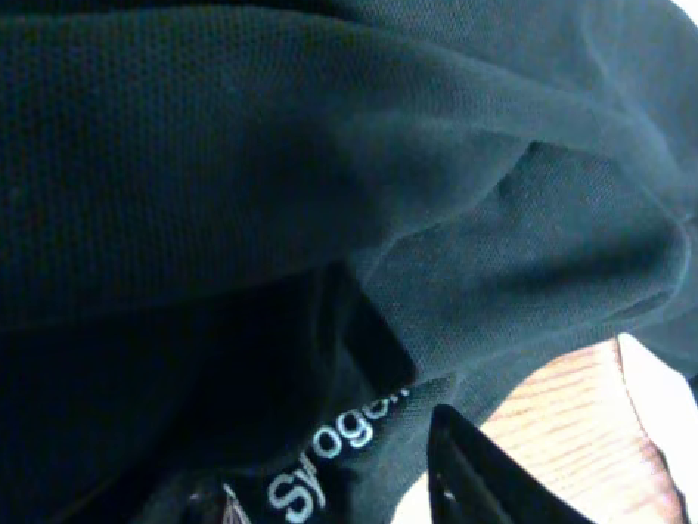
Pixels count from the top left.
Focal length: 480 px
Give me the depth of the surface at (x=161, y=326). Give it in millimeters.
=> The surface at (x=161, y=326) sits about 79 millimeters away.
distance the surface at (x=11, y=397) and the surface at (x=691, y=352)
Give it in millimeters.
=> Looks like 283 millimeters.
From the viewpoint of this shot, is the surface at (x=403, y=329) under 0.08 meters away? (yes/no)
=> No
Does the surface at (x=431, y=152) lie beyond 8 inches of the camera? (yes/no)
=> No
